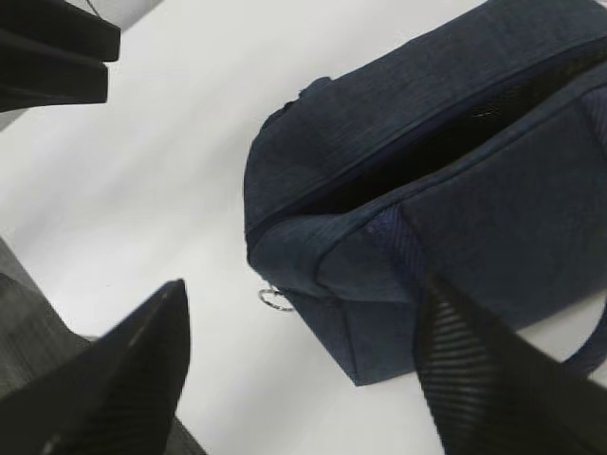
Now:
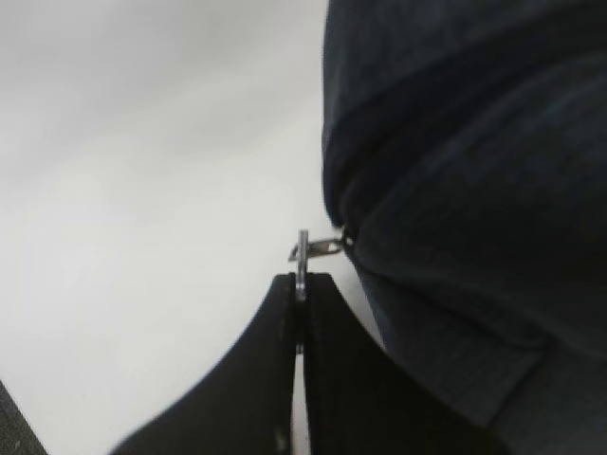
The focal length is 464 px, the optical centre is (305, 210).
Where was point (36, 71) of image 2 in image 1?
[146, 216]
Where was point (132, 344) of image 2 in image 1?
[202, 353]
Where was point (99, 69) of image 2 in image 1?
[179, 211]
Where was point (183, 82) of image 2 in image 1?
[223, 213]
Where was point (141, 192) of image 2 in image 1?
[203, 275]
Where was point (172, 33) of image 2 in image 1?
[216, 186]
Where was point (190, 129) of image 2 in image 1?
[227, 238]
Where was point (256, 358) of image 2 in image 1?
on the gripper
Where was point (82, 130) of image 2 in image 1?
[172, 246]
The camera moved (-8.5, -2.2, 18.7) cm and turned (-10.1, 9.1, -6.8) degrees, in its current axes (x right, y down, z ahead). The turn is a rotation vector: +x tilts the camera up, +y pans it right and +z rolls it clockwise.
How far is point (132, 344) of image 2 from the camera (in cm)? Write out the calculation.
Same point in image 1: (202, 353)
Lens distortion: small
Corrected for the turn = (202, 353) rotated by (10.1, -9.1, 6.8) degrees = (115, 255)
Shift in y = 255 - 344 = -89 px
Pixels from centre = 255 - 210 = 45 px
Depth = (focal length * move down - pixels from centre * move ahead) / shift = (464 * (-2.2) - 45 * 18.7) / (-89) = (-1020.8 - 841.5) / (-89) = -1862.3 / (-89) = 20.9 cm
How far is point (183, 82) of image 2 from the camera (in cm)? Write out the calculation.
Same point in image 1: (223, 213)
Lens distortion: small
Corrected for the turn = (223, 213) rotated by (10.1, -9.1, 6.8) degrees = (147, 114)
Shift in x = 147 - 183 = -36 px
Pixels from centre = 147 - 305 = -158 px
Depth = (focal length * move right - pixels from centre * move ahead) / shift = (464 * (-8.5) - (-158) * 18.7) / (-36) = (-3944 - (-2954.6)) / (-36) = -989.4 / (-36) = 27.5 cm
